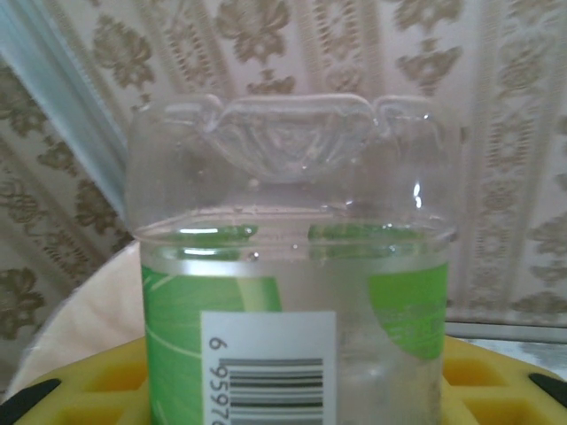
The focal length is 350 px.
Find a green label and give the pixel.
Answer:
(252, 294)

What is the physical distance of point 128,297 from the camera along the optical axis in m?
0.316

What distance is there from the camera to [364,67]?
30.2 cm

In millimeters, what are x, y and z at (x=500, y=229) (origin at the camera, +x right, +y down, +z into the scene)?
(242, 19, 386)

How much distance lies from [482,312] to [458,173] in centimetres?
25.0

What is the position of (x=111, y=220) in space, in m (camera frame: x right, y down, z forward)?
(-0.222, 0.010, 0.435)

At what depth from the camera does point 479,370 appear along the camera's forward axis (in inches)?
2.75

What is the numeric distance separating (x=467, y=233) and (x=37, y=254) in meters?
0.465

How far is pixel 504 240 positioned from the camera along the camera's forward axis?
15.53 inches

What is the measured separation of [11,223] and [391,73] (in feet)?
1.236

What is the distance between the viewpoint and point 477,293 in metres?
0.463

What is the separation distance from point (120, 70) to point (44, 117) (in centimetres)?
9.4

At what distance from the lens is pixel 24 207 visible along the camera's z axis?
1.098ft

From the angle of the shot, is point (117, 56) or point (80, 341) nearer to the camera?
point (80, 341)

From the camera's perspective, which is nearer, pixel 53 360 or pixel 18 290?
pixel 53 360

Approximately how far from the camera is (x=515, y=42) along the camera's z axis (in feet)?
0.869

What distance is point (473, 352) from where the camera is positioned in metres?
0.072

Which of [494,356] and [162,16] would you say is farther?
[162,16]
